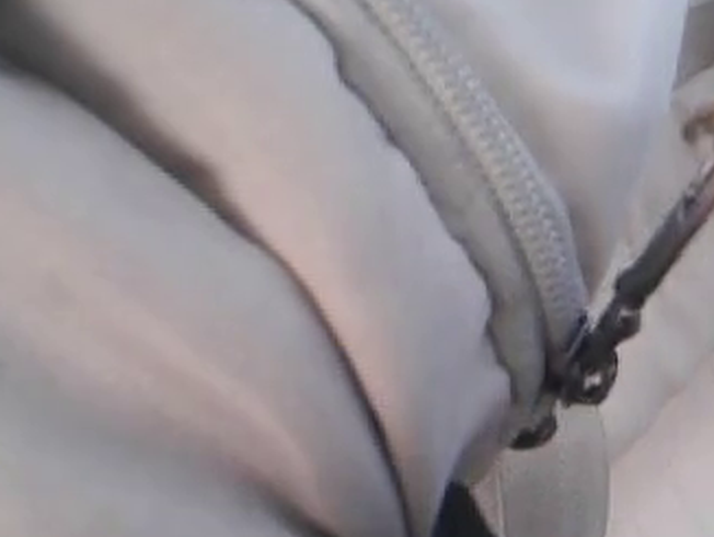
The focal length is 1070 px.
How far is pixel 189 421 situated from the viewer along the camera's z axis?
0.089m

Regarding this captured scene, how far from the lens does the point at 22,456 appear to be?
8.4cm

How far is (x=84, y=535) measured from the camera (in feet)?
0.273

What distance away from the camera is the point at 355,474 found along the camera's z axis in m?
0.093

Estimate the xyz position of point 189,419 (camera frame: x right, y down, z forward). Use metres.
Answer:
(-0.014, 0.012, 0.089)

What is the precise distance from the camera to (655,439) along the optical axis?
0.389 meters

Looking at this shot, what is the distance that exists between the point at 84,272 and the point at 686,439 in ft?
1.136

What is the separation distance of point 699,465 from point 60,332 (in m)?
0.349

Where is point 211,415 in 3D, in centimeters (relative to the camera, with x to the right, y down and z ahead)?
(-1.2, 1.2, 8.9)

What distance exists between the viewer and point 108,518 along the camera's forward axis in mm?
84

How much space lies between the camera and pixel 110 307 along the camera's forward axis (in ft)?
0.286

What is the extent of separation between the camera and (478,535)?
0.103 metres

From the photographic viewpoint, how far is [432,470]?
0.329 ft

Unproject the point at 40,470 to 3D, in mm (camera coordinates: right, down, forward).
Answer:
(-24, 16, 84)
